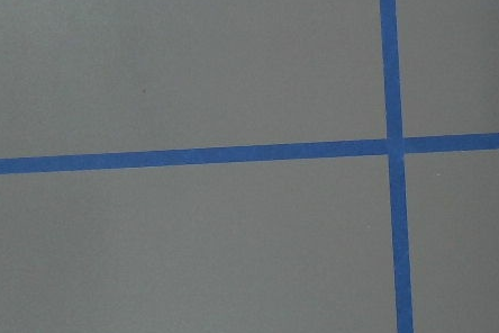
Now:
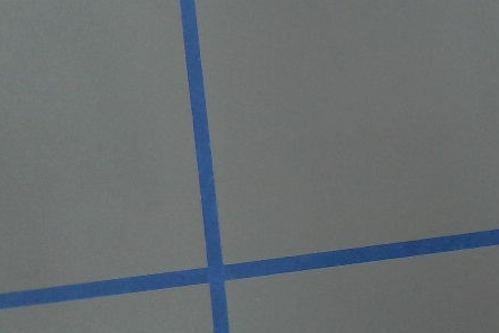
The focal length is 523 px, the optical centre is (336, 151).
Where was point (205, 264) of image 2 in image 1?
[384, 136]
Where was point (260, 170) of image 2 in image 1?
[447, 43]
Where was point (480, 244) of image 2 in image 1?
out of view
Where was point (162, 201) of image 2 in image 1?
[344, 68]
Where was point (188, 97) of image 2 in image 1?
out of view
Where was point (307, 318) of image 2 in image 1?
[486, 198]
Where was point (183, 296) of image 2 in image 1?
[360, 165]
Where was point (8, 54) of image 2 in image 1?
out of view
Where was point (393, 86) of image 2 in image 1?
out of view
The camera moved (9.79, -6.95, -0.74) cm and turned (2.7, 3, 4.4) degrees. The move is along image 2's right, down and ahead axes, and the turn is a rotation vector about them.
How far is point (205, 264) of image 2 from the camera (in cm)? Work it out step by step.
Same point in image 1: (384, 136)
Lens distortion: small
Corrected for the turn = (384, 136) rotated by (-2.7, -3, -4.4) degrees = (356, 158)
Shift in x = 356 - 205 = 151 px
Pixels from centre = 356 - 336 = 20 px
Depth = (focal length * move right - pixels from centre * move ahead) / shift = (523 * 9.79 - 20 * (-0.74)) / 151 = (5120.17 - (-14.8)) / 151 = 5134.97 / 151 = 34.0 cm
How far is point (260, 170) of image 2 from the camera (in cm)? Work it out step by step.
Same point in image 1: (447, 43)
Lens distortion: small
Corrected for the turn = (447, 43) rotated by (-2.7, -3, -4.4) degrees = (410, 62)
Shift in x = 410 - 260 = 150 px
Pixels from centre = 410 - 336 = 74 px
Depth = (focal length * move right - pixels from centre * move ahead) / shift = (523 * 9.79 - 74 * (-0.74)) / 150 = (5120.17 - (-54.76)) / 150 = 5174.93 / 150 = 34.5 cm
